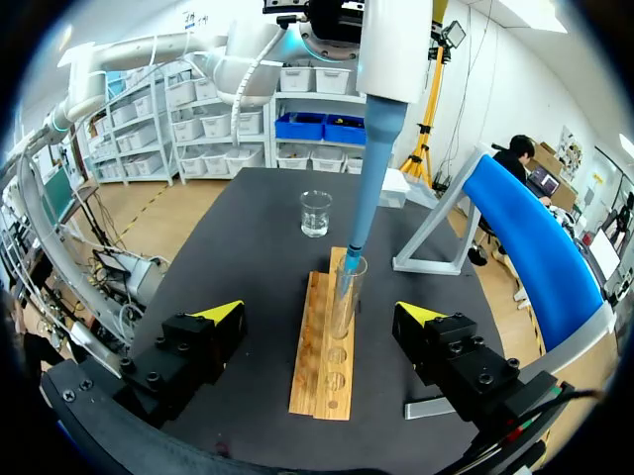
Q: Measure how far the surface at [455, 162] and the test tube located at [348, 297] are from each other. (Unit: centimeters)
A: approx 273.6 cm
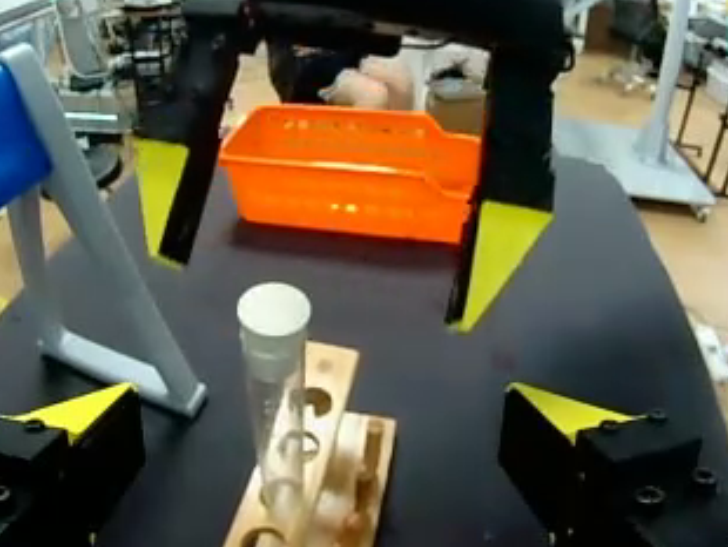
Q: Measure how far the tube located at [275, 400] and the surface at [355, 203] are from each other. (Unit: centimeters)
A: approx 36.7 cm
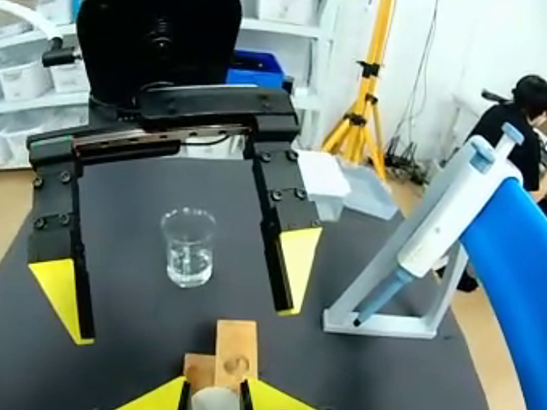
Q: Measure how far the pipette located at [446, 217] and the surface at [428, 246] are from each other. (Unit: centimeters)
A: approx 2.9 cm
